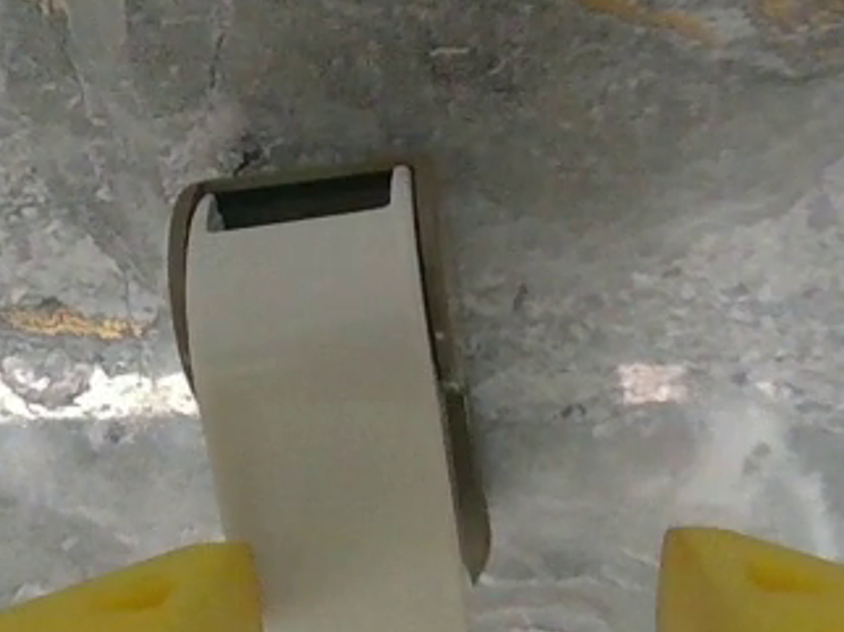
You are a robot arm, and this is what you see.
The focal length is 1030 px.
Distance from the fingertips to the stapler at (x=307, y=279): 1.2 inches.
